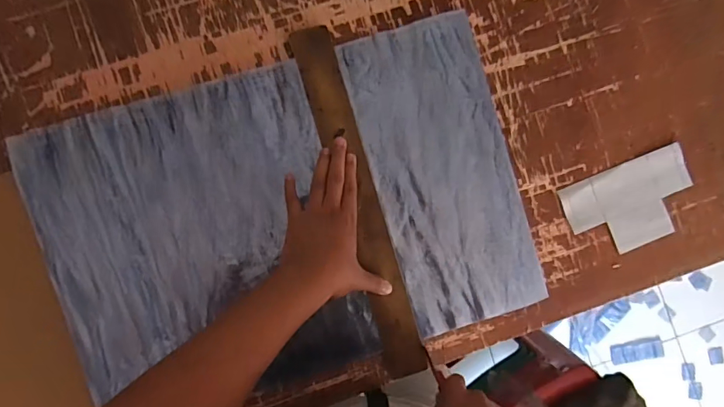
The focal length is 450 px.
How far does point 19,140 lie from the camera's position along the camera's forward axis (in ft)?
1.703

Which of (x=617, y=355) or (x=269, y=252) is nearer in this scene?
(x=269, y=252)

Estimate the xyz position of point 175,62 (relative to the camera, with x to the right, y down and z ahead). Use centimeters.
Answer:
(-22.8, -17.2, 54.5)

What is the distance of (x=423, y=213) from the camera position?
21.90 inches

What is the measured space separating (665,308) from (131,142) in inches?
65.65

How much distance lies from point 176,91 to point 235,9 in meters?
0.125

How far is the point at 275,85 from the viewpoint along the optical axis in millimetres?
545

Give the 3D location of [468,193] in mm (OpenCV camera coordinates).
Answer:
(132, -13, 553)

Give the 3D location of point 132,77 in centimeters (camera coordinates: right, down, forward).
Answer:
(-27.8, -15.3, 54.1)

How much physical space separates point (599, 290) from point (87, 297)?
62.9cm

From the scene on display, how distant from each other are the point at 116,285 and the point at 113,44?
0.288 m

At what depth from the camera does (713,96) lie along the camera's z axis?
591mm

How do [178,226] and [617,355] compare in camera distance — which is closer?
[178,226]

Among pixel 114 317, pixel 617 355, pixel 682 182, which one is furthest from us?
pixel 617 355

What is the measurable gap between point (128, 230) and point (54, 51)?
234mm

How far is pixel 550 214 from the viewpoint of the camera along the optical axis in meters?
0.571

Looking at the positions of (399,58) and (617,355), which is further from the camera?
(617,355)

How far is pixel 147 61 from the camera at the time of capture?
21.37 inches

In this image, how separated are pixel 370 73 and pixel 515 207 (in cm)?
24.6

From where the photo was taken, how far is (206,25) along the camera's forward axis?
1.801 ft

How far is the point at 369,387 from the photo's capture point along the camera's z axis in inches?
22.18

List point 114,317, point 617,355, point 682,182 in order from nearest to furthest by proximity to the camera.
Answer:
point 114,317 → point 682,182 → point 617,355

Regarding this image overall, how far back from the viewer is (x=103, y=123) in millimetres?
523
